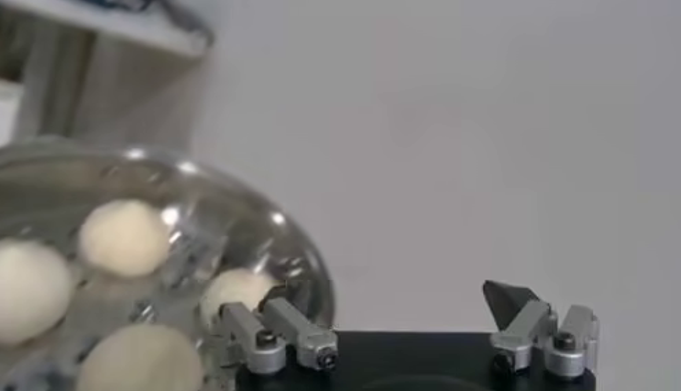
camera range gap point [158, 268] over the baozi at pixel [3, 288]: 0.126 meters.
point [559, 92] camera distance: 0.397 meters.
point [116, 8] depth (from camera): 0.849 meters.
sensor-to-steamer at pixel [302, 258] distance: 0.425 meters.
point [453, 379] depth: 0.137 meters.
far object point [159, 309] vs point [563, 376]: Point [159, 309].
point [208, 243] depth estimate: 0.499 meters.
